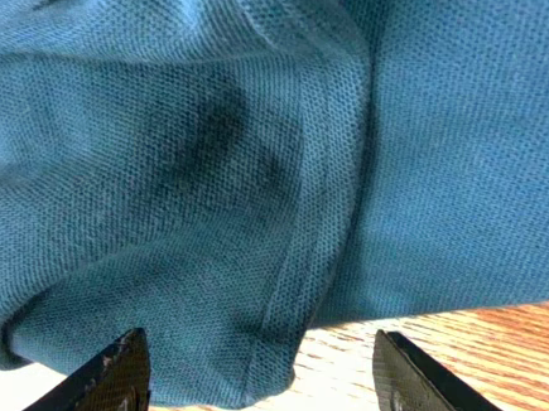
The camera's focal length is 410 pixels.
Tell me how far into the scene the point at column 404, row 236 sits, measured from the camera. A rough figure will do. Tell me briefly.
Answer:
Estimated at 9cm.
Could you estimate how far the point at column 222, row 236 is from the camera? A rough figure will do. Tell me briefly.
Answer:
I'd estimate 10cm.
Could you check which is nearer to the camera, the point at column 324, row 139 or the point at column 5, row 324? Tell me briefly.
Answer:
The closer one is the point at column 324, row 139.
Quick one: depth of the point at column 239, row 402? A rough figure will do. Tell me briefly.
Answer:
Depth: 10cm.
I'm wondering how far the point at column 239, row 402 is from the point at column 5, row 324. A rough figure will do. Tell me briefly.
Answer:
Approximately 7cm.
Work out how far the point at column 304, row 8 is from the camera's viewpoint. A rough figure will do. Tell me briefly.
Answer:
Around 7cm.
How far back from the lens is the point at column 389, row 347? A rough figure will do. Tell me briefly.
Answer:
It's about 9cm away.
